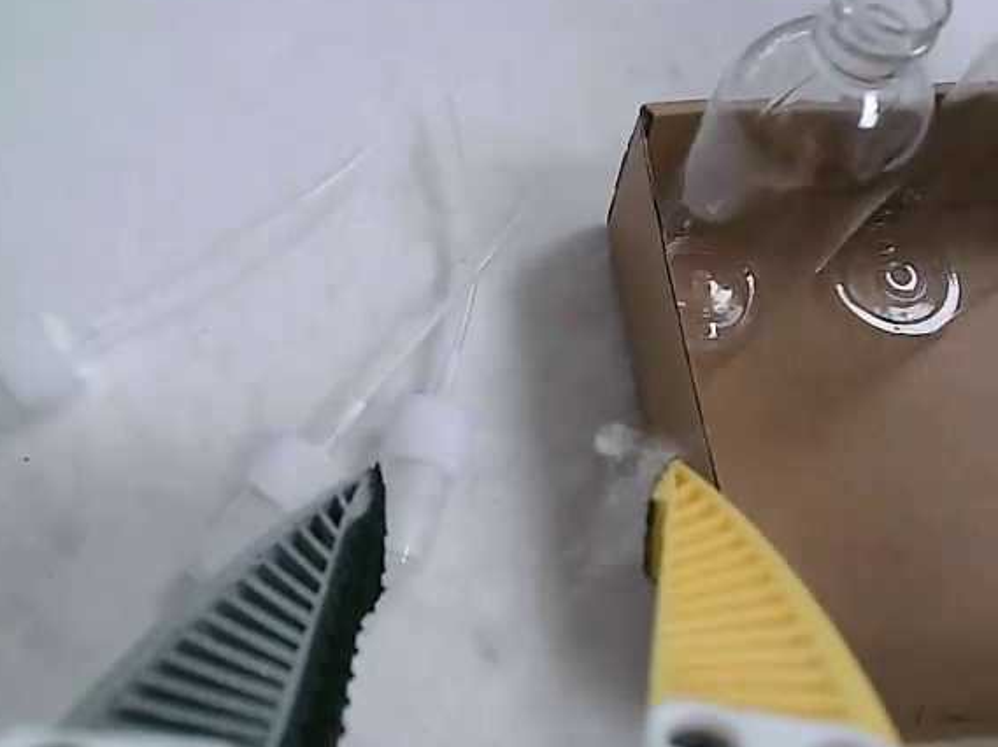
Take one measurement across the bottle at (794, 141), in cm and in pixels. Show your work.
Real size ≈ 3.7 cm
Edge pixels: (723, 73), (848, 193)
Size in pixels = √((848 − 723)² + (193 − 73)²) = 173 px
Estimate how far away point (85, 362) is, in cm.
22.1
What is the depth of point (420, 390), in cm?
21.9
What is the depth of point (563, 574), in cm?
19.8
